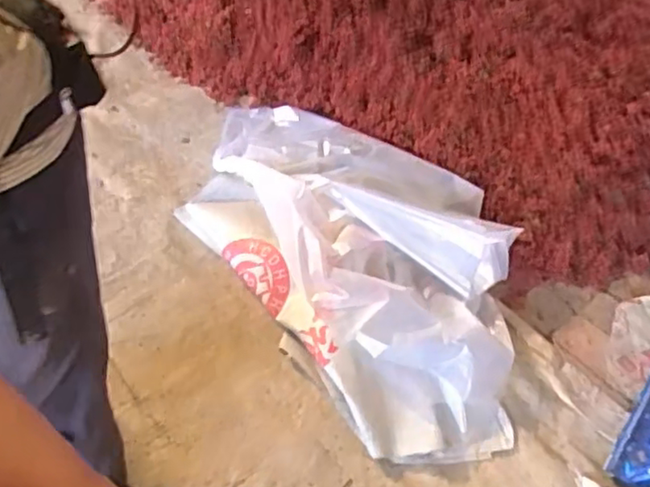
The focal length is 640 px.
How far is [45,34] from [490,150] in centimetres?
133.1

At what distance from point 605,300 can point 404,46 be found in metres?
0.98

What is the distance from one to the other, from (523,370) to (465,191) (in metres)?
0.49

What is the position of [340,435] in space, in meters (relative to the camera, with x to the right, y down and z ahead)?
(0.030, 0.408, 1.380)

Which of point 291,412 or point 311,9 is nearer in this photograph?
point 291,412

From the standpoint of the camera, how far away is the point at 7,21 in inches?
27.27

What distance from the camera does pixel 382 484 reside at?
1.32m

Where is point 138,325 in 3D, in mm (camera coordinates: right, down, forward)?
(-452, 199, 1522)

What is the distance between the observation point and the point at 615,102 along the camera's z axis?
6.056ft

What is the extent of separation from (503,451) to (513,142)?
83.5 centimetres

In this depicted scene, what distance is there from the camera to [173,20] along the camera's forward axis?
7.117ft

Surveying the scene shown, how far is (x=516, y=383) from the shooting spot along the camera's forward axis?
1.51 metres

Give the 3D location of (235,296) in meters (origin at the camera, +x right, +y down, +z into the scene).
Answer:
(-0.225, 0.133, 1.597)

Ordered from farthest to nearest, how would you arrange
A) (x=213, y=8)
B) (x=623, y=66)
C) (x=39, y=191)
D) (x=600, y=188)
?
(x=213, y=8)
(x=623, y=66)
(x=600, y=188)
(x=39, y=191)

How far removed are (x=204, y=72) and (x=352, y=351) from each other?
1166mm

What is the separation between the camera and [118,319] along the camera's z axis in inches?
60.00

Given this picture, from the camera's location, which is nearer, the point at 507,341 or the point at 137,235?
the point at 507,341

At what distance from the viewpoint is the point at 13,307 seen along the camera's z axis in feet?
2.59

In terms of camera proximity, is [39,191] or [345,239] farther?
[345,239]

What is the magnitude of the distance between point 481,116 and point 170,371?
1096 mm

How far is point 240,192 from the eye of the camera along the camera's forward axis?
174.4 centimetres

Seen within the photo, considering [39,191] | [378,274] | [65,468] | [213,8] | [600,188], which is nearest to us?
[65,468]

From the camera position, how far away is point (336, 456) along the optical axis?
1360 mm
